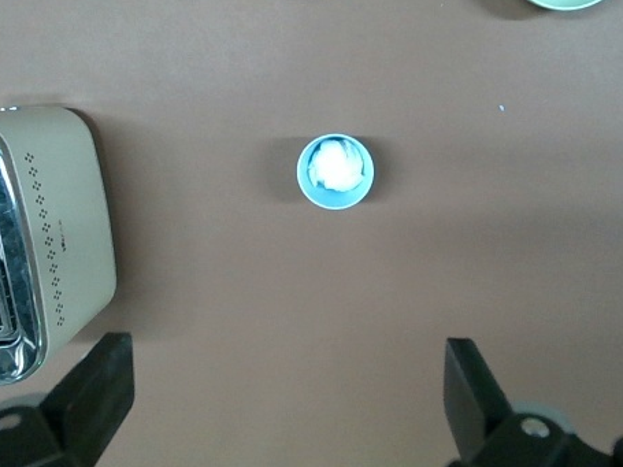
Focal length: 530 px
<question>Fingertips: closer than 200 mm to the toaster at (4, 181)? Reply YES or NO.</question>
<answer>NO</answer>
